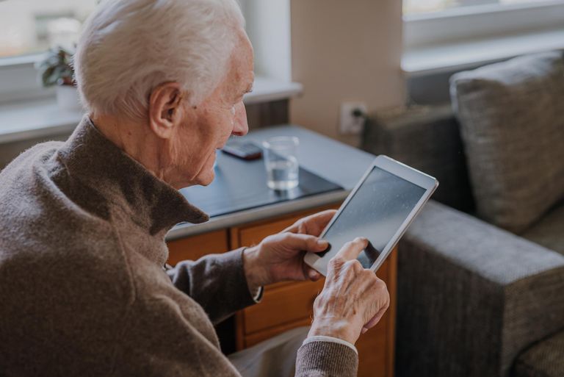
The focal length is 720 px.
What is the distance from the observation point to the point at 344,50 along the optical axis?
6.79 ft

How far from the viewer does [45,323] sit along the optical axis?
0.81 metres

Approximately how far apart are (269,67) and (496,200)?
0.74m

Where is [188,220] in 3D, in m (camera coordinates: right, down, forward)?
(-0.13, 0.05, 1.03)

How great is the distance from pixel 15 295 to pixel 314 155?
1052mm

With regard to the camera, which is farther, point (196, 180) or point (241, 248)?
point (241, 248)

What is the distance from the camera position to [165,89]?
91 cm

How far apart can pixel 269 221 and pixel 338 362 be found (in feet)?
1.76

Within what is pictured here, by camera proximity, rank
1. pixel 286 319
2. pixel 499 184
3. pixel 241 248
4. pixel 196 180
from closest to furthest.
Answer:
pixel 196 180
pixel 241 248
pixel 286 319
pixel 499 184

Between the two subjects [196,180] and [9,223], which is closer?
[9,223]

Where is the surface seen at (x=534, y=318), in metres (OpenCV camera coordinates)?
(0.55, 0.28, 1.56)

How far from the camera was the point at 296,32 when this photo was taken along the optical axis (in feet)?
6.47

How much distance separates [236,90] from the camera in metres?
1.02

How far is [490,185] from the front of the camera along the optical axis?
6.42 ft

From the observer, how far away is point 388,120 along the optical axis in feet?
6.60

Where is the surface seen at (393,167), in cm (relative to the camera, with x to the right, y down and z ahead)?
(19, -4, 125)

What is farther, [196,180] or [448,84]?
[448,84]

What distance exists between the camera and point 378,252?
115 cm

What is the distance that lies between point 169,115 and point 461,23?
1.92 metres

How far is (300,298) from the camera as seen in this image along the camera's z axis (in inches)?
61.4

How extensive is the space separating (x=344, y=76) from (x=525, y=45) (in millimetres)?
820

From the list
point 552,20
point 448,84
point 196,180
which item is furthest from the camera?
point 552,20

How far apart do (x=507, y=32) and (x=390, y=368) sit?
1.54m
